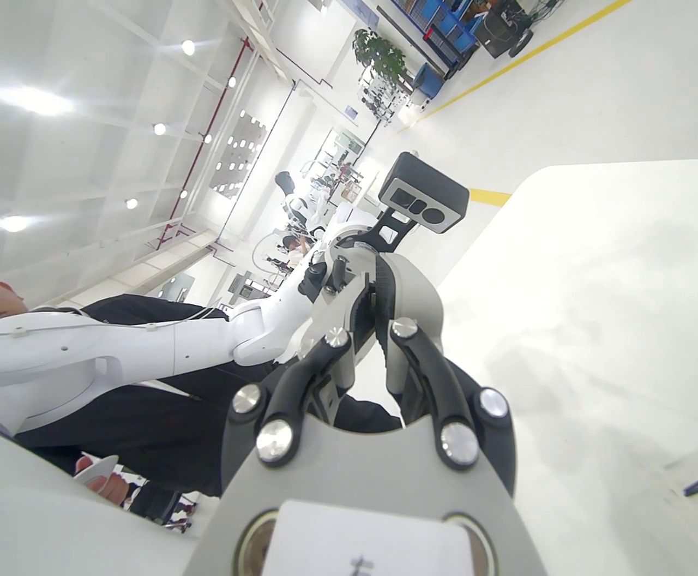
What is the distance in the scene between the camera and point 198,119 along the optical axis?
5757mm

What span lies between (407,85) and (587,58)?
4.258m

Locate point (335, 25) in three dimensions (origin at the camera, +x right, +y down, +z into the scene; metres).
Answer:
(-0.788, -5.479, 5.468)

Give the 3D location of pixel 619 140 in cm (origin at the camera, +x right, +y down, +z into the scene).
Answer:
(117.8, -60.9, 114.6)

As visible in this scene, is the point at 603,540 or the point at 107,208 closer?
the point at 603,540

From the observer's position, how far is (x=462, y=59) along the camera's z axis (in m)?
4.089

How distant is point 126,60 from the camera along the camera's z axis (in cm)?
391.2

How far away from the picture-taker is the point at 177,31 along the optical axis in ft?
14.315

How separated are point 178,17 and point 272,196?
3451 millimetres

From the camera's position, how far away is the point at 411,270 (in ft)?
0.364

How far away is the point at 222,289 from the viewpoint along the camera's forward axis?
19.627ft

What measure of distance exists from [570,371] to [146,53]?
676.2 cm

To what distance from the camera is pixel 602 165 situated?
1.364 feet

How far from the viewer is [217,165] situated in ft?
20.701

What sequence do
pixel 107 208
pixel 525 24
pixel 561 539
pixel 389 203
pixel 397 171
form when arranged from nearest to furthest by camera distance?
pixel 397 171 < pixel 389 203 < pixel 561 539 < pixel 525 24 < pixel 107 208

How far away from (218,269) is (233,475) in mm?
7281

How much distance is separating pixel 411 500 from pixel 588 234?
18.48 inches

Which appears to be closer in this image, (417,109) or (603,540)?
(603,540)

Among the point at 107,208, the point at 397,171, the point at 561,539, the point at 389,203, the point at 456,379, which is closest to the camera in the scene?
the point at 456,379

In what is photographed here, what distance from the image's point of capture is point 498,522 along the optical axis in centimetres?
4.9

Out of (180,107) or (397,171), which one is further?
(180,107)

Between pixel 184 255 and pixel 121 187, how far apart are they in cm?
183.4

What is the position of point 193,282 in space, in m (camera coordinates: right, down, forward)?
(-4.405, 0.317, 6.053)
